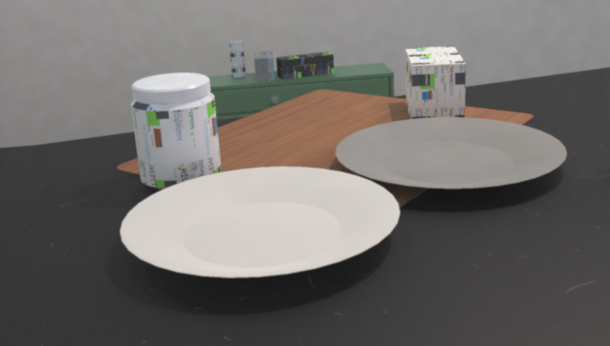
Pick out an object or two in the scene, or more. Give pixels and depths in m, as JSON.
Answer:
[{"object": "plate", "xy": [451, 153], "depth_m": 0.821}]

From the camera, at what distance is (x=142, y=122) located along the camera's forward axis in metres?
0.745

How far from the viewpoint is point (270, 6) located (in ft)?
12.430

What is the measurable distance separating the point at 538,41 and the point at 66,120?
8.161 ft

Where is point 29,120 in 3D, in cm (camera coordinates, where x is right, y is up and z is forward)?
(-139.0, 26.4, 383.5)

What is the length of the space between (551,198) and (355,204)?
18.3 centimetres

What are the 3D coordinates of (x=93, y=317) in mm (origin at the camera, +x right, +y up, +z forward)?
(-150, -102, 539)

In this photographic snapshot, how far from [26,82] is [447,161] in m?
3.376

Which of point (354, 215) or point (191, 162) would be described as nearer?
point (354, 215)

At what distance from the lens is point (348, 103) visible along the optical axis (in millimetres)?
1059

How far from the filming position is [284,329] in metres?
0.511

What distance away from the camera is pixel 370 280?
0.569m

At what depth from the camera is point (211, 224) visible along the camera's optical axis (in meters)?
0.672

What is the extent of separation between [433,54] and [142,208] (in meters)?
0.469

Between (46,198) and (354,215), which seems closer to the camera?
(354,215)

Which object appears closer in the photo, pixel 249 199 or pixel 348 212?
pixel 348 212

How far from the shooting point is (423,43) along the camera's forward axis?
394.2cm

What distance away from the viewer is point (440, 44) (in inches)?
155.68
